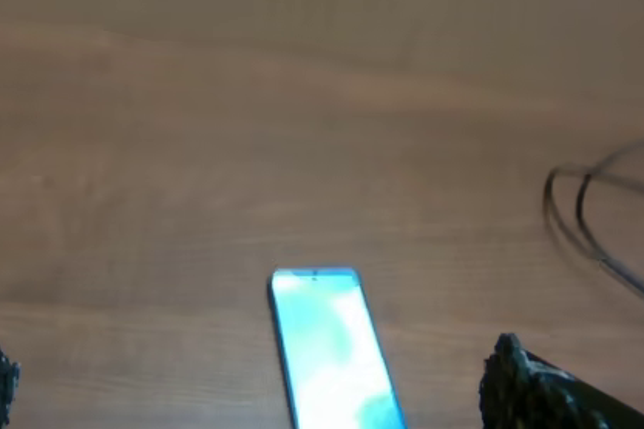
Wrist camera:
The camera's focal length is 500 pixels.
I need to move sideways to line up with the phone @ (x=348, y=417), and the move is 0.062 m to the right.
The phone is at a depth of 0.328 m.
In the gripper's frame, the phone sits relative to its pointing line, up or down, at 0.205 m down.
